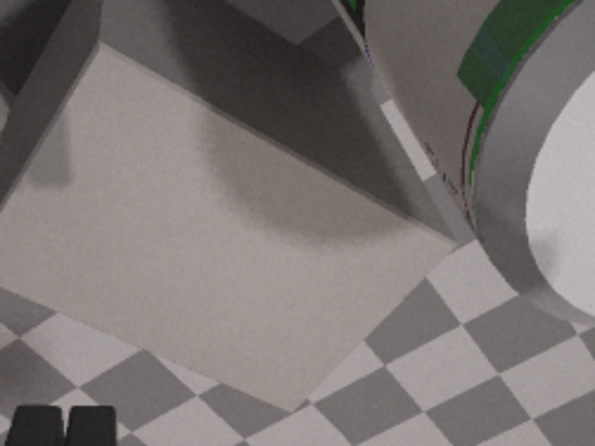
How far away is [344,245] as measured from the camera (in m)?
0.167

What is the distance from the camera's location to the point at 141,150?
147 millimetres

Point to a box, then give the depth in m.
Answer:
(202, 188), 0.153 m

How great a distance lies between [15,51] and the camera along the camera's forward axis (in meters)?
0.207

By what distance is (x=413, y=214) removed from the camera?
0.169 meters

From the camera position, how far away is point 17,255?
6.10 inches

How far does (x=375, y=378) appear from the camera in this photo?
0.298 m
